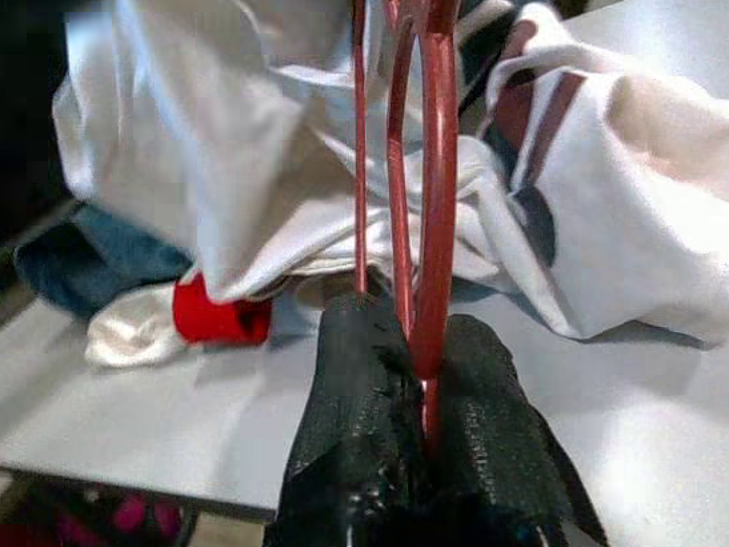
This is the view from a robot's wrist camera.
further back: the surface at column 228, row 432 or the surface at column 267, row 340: The surface at column 267, row 340.
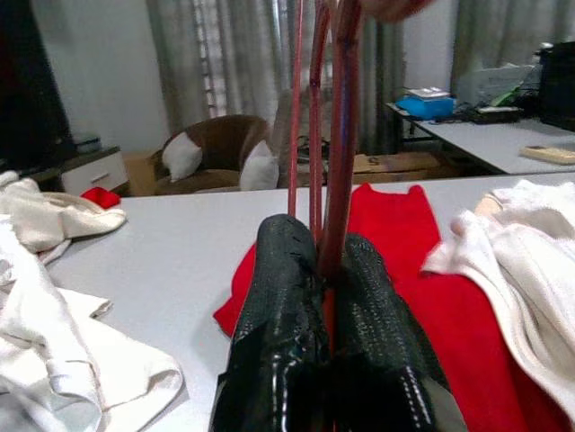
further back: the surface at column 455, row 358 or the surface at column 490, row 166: The surface at column 490, row 166.
